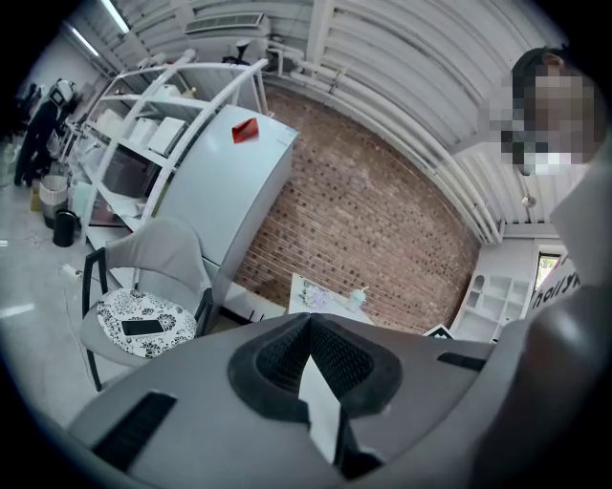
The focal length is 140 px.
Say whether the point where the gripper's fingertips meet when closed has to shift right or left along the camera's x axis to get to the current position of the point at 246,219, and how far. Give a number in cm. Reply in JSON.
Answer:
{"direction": "left", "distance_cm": 34.2}

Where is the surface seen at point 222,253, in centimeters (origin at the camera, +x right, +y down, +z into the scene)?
(-44.4, 6.0, 68.5)

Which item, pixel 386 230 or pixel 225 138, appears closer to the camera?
pixel 225 138

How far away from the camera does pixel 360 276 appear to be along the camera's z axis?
1.448 m

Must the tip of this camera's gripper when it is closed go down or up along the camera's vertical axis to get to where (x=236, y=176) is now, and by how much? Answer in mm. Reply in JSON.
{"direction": "up", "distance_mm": 398}

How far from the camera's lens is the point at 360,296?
0.906 metres

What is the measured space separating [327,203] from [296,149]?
0.648 metres

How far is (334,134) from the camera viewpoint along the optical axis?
136.5 cm

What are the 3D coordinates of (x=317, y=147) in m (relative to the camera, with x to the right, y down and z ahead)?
(0.103, -0.987, 1.347)

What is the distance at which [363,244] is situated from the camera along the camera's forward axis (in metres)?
1.441

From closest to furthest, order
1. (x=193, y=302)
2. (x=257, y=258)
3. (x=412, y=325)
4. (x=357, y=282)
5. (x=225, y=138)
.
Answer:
1. (x=193, y=302)
2. (x=225, y=138)
3. (x=257, y=258)
4. (x=357, y=282)
5. (x=412, y=325)

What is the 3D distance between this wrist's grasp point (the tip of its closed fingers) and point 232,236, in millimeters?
706

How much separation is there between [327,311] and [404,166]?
74.13 inches

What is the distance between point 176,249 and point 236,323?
1.016 m

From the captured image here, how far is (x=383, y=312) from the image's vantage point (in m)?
1.506

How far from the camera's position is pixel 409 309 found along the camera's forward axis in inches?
61.33

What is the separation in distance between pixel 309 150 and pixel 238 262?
126.9 centimetres

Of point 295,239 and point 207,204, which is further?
point 295,239

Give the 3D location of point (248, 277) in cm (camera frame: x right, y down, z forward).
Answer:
(-57.1, 33.9, 129.9)

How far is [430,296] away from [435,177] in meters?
1.645

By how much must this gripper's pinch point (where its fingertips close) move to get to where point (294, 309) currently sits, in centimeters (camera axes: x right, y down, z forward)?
(-6.5, 22.3, 44.3)

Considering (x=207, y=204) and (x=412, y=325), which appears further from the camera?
(x=412, y=325)

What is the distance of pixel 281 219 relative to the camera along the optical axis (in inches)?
52.25

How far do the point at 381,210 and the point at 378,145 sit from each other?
815 millimetres

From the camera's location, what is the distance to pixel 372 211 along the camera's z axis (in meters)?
1.443

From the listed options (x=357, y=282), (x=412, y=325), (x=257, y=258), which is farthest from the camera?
(x=412, y=325)

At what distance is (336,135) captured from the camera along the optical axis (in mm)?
1369
